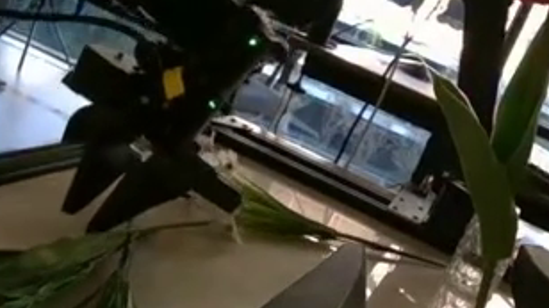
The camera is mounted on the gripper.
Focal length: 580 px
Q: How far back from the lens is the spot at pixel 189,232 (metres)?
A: 0.571 metres
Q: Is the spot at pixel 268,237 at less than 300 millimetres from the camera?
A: no
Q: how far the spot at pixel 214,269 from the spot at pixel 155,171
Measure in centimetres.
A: 11.0 centimetres
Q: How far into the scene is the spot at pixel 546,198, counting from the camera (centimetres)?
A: 104.9 centimetres
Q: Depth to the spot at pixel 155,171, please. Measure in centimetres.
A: 46.7 centimetres
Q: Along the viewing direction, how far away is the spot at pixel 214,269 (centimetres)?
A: 52.1 centimetres
